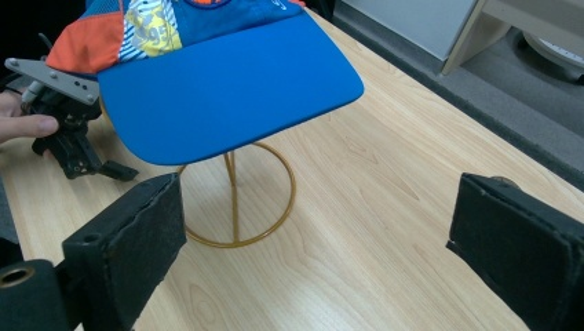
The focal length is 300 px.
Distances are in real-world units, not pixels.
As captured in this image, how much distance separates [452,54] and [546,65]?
2.017 ft

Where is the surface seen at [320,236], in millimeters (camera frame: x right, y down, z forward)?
(34, 83, 350)

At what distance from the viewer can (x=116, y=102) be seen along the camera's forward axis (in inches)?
6.32

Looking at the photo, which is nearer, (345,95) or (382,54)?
(345,95)

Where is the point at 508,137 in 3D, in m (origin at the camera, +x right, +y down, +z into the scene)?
(0.953, -0.123, 1.303)

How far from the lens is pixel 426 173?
0.407m

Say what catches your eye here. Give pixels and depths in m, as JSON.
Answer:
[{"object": "stand", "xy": [236, 218], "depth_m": 0.358}]

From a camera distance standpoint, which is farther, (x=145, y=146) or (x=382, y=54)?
(x=382, y=54)

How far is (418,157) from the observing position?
421mm

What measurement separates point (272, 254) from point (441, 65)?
1.462 metres

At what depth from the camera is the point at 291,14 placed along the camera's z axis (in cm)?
18.6

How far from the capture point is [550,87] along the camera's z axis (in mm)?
1459

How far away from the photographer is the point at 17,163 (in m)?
0.395

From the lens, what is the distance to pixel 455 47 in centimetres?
135.8

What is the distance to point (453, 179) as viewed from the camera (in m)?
0.402

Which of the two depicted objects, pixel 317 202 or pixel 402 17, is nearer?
pixel 317 202

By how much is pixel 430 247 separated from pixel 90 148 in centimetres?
41.3

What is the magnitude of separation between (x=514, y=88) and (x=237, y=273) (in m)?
1.672
